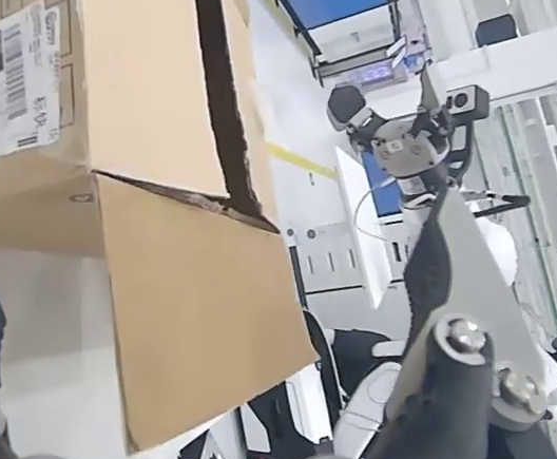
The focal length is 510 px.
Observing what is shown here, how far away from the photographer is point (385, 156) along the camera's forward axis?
23.39 inches

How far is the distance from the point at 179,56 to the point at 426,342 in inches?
11.04

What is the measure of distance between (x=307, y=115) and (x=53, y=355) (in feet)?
15.362

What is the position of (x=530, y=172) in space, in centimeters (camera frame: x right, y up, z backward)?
(307.3, 72.4, -674.6)

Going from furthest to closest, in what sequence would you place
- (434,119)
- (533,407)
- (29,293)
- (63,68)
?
(434,119) > (29,293) > (63,68) > (533,407)

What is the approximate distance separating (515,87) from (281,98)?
2729mm

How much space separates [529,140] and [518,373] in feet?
24.247

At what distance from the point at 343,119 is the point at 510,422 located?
0.531 metres

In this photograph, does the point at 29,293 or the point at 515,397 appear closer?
the point at 515,397

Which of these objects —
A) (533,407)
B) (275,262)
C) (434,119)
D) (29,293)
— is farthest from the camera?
(434,119)

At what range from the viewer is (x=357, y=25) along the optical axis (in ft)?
16.932

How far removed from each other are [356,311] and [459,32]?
175.10 inches

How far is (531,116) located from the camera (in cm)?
671.3

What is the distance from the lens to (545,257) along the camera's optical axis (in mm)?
6703

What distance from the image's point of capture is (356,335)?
2653 mm

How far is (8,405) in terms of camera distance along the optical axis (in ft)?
1.130

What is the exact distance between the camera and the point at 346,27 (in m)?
5.166

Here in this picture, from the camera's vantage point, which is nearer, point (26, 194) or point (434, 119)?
point (26, 194)

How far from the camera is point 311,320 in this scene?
2400 millimetres

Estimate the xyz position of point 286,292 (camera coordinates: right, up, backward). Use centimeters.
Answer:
(0.6, -5.4, -45.2)

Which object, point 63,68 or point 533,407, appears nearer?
point 533,407

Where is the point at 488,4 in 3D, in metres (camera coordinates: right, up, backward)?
(2.384, 2.556, -5.893)

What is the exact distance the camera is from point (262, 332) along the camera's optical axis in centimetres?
37.1
